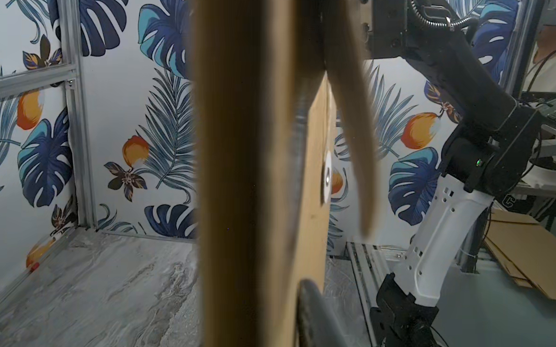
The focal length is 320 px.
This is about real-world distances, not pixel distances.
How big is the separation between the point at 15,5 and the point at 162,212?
1.845 feet

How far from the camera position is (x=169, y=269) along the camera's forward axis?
2.551 ft

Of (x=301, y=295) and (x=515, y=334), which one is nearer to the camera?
(x=301, y=295)

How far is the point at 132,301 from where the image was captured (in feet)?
2.261

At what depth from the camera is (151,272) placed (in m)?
0.764

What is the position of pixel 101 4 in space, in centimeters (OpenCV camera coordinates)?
(-42.3, -38.0, 70.3)

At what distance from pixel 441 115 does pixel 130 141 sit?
79.4 centimetres

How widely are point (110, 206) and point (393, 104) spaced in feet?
2.636

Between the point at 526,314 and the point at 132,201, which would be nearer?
the point at 526,314

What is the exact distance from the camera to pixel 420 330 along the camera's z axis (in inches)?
22.50

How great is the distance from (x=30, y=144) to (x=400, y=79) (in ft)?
2.779

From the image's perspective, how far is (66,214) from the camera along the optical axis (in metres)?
0.856

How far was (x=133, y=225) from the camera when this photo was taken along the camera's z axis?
3.076 feet

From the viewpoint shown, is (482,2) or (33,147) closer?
(482,2)

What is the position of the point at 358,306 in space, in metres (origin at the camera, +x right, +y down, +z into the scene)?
(0.172, 0.261, 0.745)

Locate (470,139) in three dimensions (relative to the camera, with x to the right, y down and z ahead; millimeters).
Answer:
(270, -48, 448)

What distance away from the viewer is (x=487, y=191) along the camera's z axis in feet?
1.493

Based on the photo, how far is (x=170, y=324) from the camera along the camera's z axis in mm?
656

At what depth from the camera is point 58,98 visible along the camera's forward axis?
74.3 cm

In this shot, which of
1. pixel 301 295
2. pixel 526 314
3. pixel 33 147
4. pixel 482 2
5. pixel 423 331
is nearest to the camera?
pixel 301 295

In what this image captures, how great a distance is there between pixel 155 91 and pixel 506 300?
37.82 inches

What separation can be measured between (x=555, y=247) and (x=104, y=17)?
1360 millimetres

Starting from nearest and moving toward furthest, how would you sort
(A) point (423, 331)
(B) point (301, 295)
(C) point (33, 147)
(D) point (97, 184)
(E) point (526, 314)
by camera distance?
(B) point (301, 295), (A) point (423, 331), (C) point (33, 147), (E) point (526, 314), (D) point (97, 184)
